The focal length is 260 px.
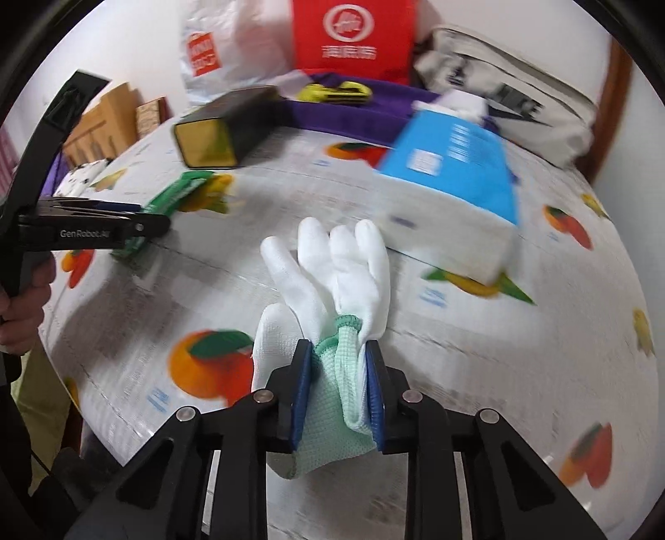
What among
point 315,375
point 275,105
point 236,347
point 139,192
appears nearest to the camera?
point 315,375

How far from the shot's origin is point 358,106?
32.7 cm

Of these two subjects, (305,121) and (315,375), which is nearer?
(315,375)

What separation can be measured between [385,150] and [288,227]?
0.155 meters

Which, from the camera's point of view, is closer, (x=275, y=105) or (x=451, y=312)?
(x=451, y=312)

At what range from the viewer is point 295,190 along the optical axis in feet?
0.675

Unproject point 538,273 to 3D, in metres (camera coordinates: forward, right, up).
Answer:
(0.158, 0.159, 0.008)

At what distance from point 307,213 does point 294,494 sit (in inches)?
7.15

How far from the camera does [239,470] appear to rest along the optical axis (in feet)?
0.146

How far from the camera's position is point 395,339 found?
131mm

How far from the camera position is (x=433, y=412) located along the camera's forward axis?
0.066 metres

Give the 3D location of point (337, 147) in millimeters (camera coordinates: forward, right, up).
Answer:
(252, -1, 148)

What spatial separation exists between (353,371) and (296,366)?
0.085 feet

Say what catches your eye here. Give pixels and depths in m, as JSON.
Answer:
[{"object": "packet", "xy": [166, 199], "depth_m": 0.187}, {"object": "white glove", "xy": [328, 273], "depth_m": 0.142}]

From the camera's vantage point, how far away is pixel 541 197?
22.1 cm

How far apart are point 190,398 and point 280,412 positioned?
0.255ft

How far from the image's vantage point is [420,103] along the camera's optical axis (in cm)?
25.0

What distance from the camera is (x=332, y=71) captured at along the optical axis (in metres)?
0.370
